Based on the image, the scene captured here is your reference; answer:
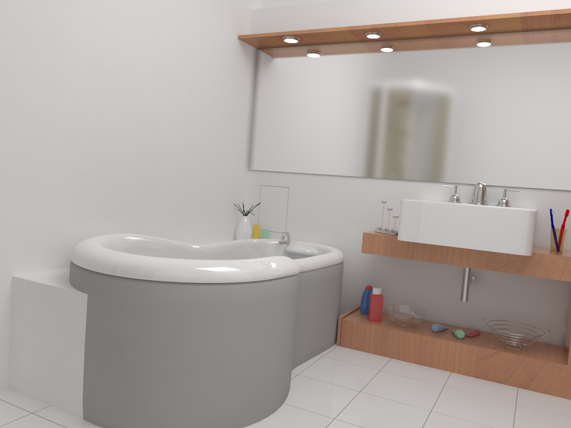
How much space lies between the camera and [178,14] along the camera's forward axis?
284 cm

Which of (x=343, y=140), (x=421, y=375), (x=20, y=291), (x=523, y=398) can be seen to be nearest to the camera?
(x=20, y=291)

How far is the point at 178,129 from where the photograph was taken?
293cm

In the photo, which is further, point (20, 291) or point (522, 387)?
point (522, 387)

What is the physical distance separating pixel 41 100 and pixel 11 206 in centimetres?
47

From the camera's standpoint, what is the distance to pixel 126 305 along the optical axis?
1.80m

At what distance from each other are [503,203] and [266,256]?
153cm

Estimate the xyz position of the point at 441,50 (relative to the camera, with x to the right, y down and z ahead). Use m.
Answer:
(0.96, -1.00, 3.03)

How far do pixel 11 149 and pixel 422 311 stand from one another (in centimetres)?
236

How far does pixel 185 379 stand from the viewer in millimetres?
1812

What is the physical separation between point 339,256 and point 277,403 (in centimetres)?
111

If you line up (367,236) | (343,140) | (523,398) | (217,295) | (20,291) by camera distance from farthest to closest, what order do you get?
(343,140)
(367,236)
(523,398)
(20,291)
(217,295)

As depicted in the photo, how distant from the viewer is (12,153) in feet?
6.68

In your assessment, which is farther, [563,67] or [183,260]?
[563,67]

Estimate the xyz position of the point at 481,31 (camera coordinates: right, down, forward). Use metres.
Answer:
(1.14, -1.06, 2.87)

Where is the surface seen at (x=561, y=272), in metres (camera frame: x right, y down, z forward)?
(1.37, 0.29, 2.46)

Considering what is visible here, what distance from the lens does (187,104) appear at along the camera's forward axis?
2990mm

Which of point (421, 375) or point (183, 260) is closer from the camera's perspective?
point (183, 260)

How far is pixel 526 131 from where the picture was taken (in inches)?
111

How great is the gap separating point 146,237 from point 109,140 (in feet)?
1.73

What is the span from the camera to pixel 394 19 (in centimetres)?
303

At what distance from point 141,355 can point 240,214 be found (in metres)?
1.92

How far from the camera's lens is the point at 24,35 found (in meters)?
2.03
